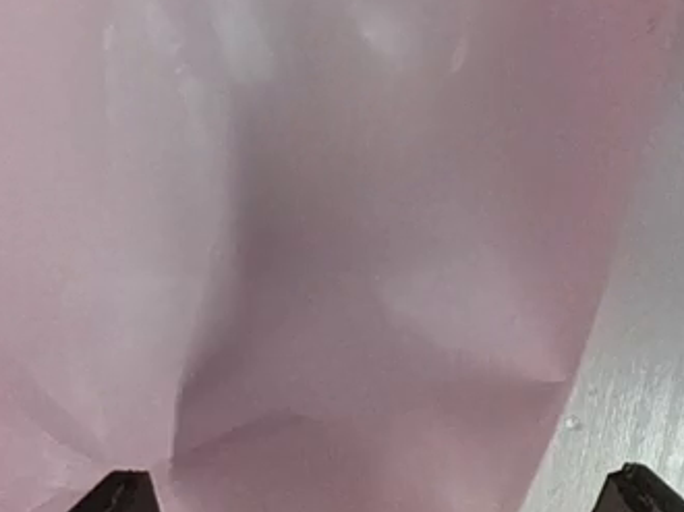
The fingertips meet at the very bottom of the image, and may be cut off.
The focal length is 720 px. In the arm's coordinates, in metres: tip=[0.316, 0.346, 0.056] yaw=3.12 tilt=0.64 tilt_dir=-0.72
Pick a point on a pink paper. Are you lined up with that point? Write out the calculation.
Pink paper: at (204, 9)
Spot straight below the gripper: (519, 376)
Gap right in the image ≈ -0.058 m
Gap up in the image ≈ 0.077 m
Image right, in the arm's axes = (cos(yaw), sin(yaw)) = (cos(3.12), sin(3.12)) = (-1.000, 0.022)
Image up, in the arm's axes = (-sin(yaw), cos(yaw)) = (-0.022, -1.000)
Move = gap right · image right + gap up · image up = -0.058 · (-1.000, 0.022) + 0.077 · (-0.022, -1.000) = (0.056, -0.078) m
Target = tip + move = (0.316, 0.346) + (0.056, -0.078) = (0.372, 0.268) m
Length of the move = √(0.056² + (-0.078)²) = 0.096 m
Lined up (within 0.02 m)? 0.096 ≥ 0.02, so no
